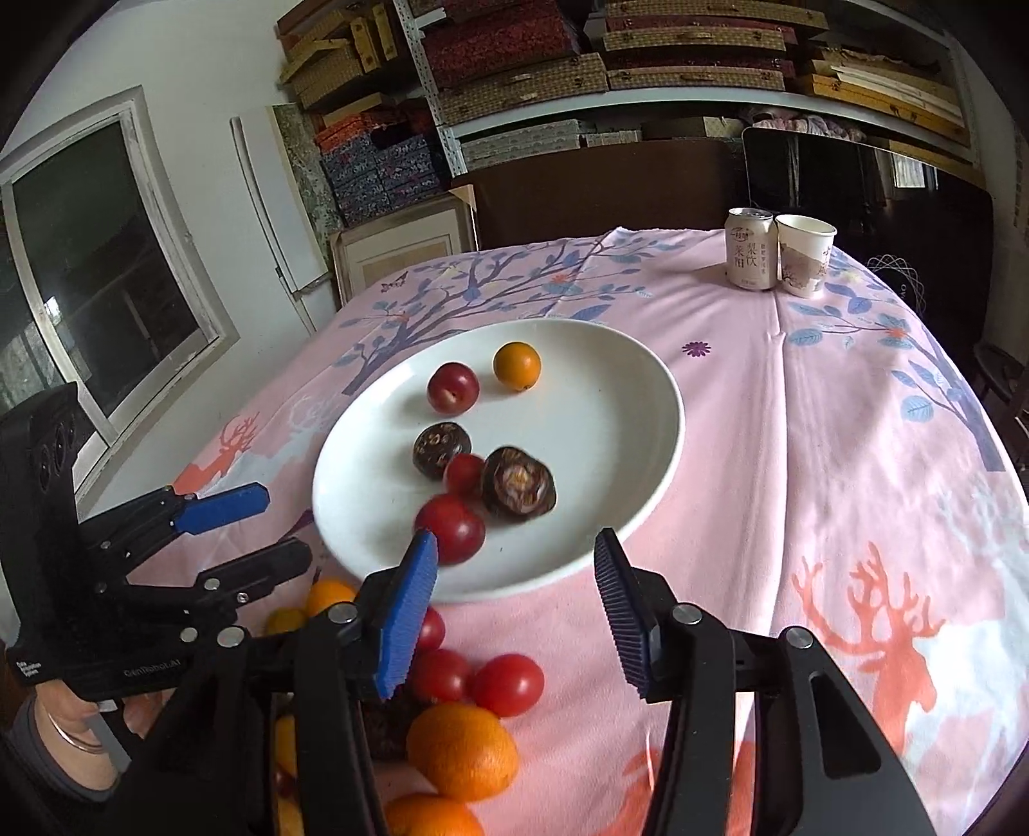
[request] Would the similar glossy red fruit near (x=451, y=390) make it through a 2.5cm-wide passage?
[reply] No
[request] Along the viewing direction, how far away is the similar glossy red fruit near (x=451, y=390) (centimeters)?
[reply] 29.3cm, roughly.
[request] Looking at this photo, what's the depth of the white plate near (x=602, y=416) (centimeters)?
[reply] Roughly 27.5cm.
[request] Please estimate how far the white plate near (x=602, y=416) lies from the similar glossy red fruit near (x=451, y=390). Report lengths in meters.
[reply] Somewhere around 0.112m.
